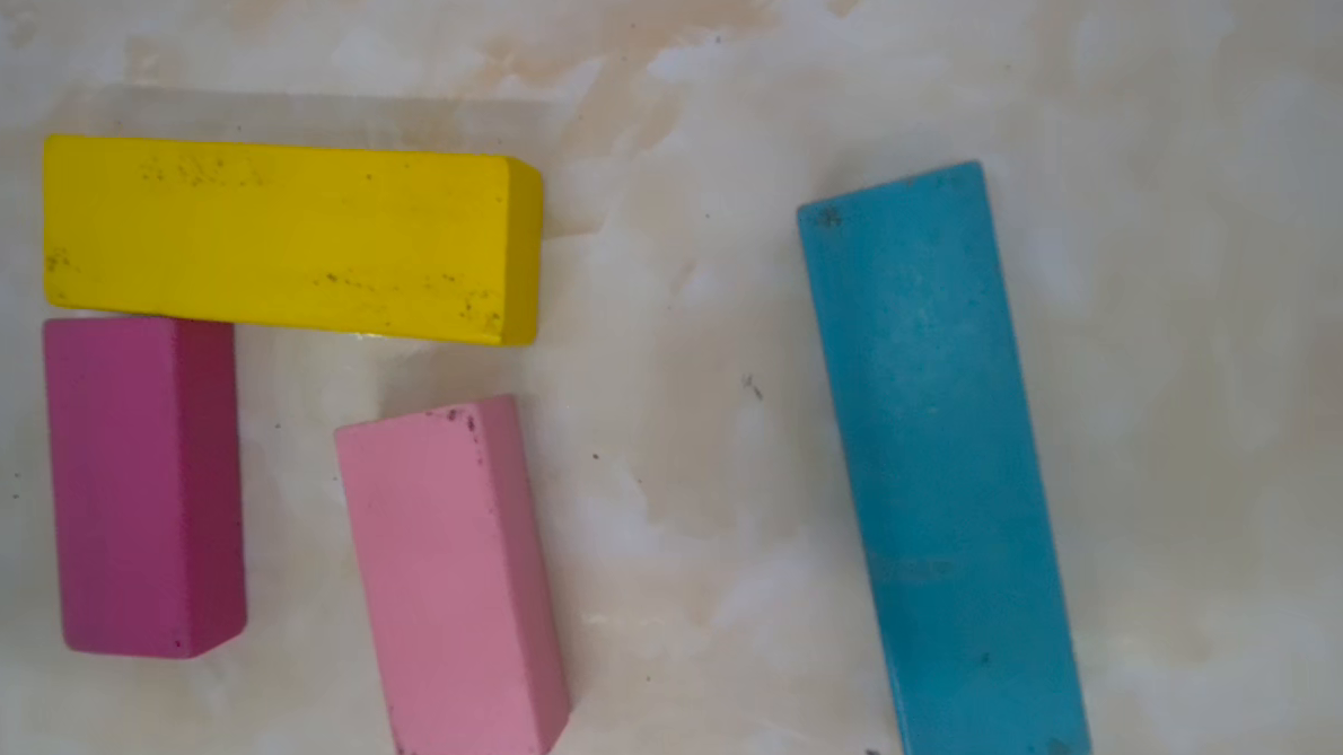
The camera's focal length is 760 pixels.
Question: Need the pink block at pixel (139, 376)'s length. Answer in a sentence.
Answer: In real life, the pink block at pixel (139, 376) is about 2.3 in long.

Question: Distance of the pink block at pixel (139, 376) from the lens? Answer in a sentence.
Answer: The photo places the pink block at pixel (139, 376) at a depth of 5.5 in.

